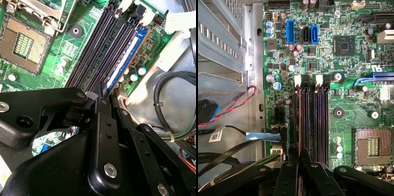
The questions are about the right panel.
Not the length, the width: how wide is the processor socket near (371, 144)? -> 41 mm
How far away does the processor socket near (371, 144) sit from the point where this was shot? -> 182 mm
